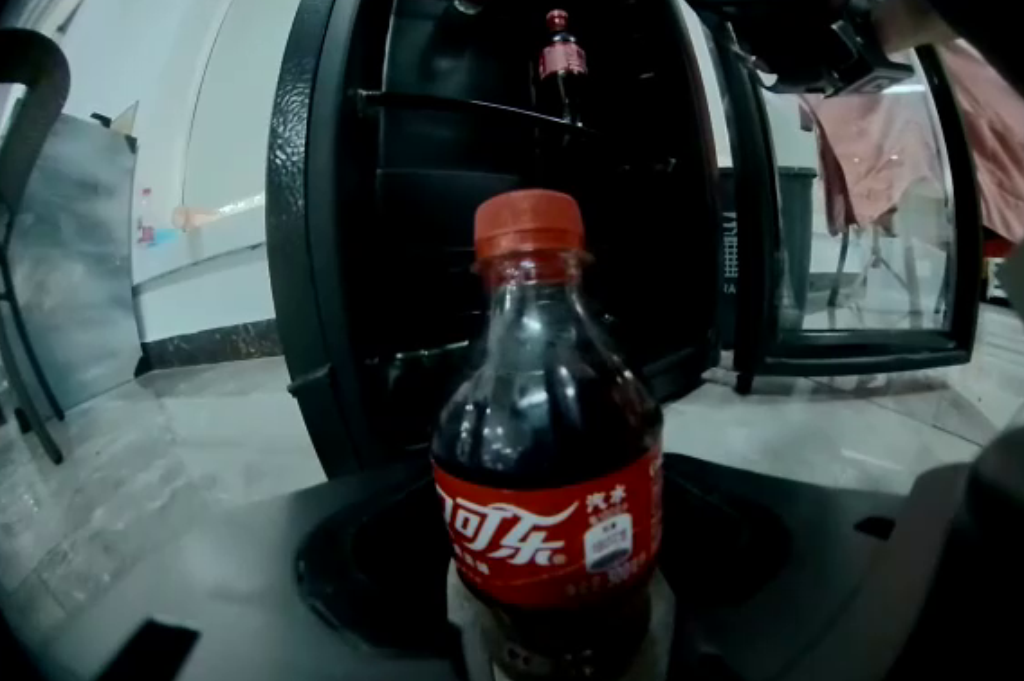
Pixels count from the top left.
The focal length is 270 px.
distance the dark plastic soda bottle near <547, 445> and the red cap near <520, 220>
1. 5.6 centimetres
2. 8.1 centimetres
2
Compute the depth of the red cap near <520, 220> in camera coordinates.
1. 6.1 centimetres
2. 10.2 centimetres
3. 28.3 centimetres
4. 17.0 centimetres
2
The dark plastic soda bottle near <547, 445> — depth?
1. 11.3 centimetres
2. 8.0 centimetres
2
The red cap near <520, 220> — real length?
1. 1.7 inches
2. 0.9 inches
1
